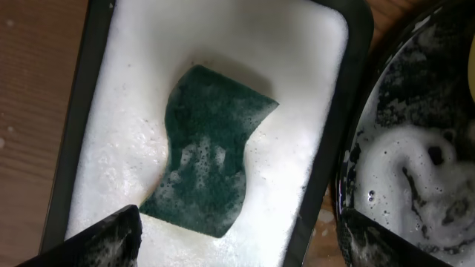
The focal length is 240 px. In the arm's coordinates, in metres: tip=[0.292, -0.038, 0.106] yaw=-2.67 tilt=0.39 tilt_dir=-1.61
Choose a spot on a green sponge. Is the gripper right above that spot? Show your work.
Green sponge: pixel (211, 159)
Spot straight below the gripper: (216, 168)
Gap right in the picture ≈ -0.004 m
Gap up in the picture ≈ 0.006 m
Picture right, in the arm's axes = (cos(yaw), sin(yaw)) = (cos(-2.67), sin(-2.67)) = (-0.891, -0.454)
Picture up, in the arm's axes = (-sin(yaw), cos(yaw)) = (0.454, -0.891)
Move = gap right × picture right + gap up × picture up = -0.004 × (-0.891, -0.454) + 0.006 × (0.454, -0.891) = (0.006, -0.004) m
New position = tip + move = (0.292, -0.038) + (0.006, -0.004) = (0.298, -0.042) m
Length of the move = √(0.006² + (-0.004)²) = 0.007 m
Lined up (within 0.02 m)? 0.007 < 0.02, so yes
